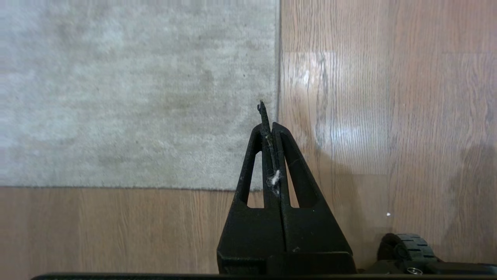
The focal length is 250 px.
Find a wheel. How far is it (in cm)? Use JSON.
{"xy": [402, 246], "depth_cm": 51.7}
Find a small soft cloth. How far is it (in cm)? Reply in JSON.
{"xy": [138, 79], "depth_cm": 61.7}
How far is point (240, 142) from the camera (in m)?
0.601
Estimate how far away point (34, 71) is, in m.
0.624
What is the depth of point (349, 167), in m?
0.616
